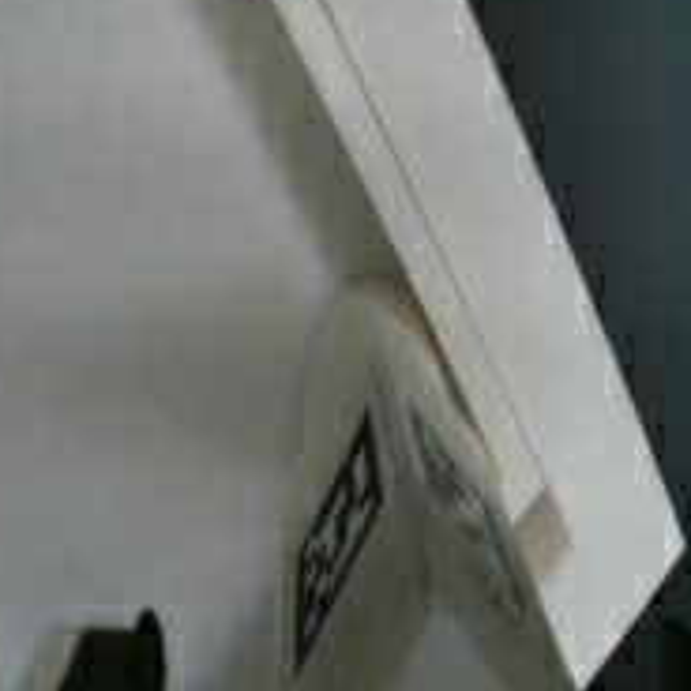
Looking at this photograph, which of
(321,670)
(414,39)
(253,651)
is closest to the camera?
(321,670)

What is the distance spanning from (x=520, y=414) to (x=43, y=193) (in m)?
0.111

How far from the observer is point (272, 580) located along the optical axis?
0.519ft

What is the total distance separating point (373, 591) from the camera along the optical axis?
0.234 feet

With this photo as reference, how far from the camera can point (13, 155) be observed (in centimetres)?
13.8

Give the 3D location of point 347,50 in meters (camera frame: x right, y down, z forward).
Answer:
(0.000, -0.031, 0.112)

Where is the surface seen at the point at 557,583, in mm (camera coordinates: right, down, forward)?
(48, 31, 133)

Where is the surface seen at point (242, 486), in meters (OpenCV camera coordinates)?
(-0.027, 0.020, 0.153)

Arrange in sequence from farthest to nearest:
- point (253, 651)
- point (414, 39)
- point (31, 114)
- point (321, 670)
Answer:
point (253, 651), point (31, 114), point (414, 39), point (321, 670)

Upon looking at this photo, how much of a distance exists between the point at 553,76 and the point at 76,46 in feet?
0.362

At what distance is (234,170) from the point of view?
14.0 centimetres

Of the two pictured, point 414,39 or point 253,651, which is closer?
point 414,39

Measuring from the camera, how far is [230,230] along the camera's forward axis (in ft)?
0.468

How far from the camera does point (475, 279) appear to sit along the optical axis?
0.393 ft

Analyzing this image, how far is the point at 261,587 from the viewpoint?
15.8cm

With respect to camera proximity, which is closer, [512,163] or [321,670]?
[321,670]

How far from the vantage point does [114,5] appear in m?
0.133

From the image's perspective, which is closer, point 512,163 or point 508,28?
point 512,163

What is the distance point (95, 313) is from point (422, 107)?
8.3cm

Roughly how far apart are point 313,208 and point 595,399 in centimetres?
6.8

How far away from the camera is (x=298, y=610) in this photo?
0.092m

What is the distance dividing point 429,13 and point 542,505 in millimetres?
67

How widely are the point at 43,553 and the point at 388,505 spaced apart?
0.375ft
